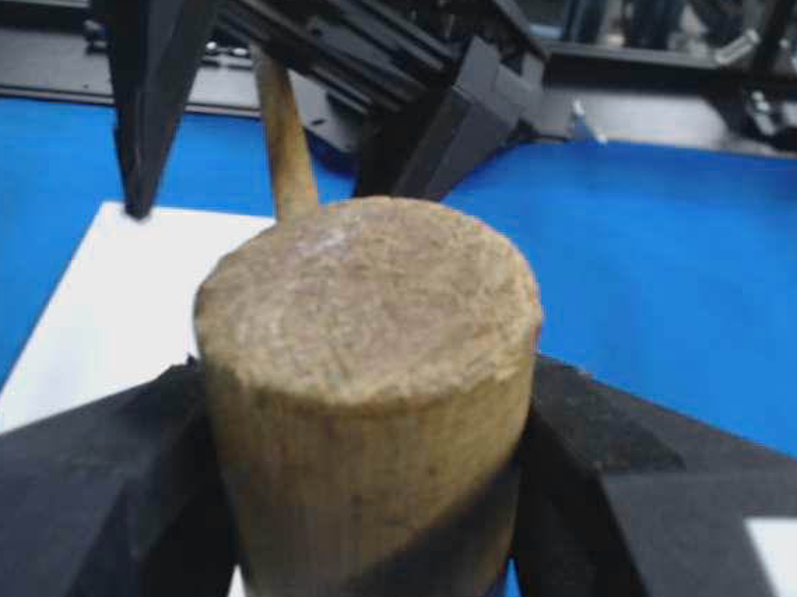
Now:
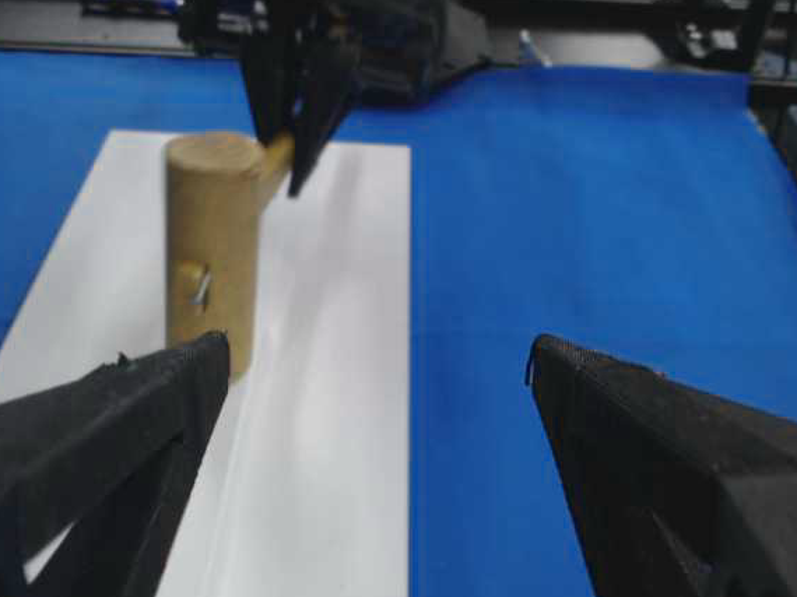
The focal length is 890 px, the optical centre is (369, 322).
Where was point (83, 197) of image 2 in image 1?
[64, 285]
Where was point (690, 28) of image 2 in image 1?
[756, 97]
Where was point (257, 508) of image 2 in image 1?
out of view
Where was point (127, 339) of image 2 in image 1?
hidden
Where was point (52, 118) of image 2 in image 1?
[39, 181]
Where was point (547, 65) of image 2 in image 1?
[600, 139]
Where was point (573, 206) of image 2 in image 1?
[629, 316]
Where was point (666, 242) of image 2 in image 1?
[737, 369]
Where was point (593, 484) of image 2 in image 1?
on the gripper
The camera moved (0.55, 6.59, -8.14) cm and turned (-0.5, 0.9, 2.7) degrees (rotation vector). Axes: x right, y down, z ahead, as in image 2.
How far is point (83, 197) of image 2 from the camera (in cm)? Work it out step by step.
In image 1: (64, 285)
Lens distortion: small
With the camera's turn undone = (64, 285) rotated by (0.5, -0.9, -2.7) degrees = (47, 292)
Disparity in y = 292 - 197 = 95 px
Pixels from centre = 292 - 322 = -30 px
Depth = (focal length · move down - pixels from centre · move ahead) / disparity = (890 · 6.59 - (-30) · (-8.14)) / 95 = (5865.1 - 244.2) / 95 = 5620.9 / 95 = 59.2 cm
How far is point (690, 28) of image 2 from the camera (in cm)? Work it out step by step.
In image 1: (756, 97)
Lens distortion: small
With the camera's turn undone = (756, 97) rotated by (0.5, -0.9, -2.7) degrees = (729, 73)
Disparity in y = 73 - 28 = 45 px
Pixels from centre = 73 - 322 = -249 px
Depth = (focal length · move down - pixels from centre · move ahead) / disparity = (890 · 6.59 - (-249) · (-8.14)) / 45 = (5865.1 - 2026.86) / 45 = 3838.24 / 45 = 85.3 cm
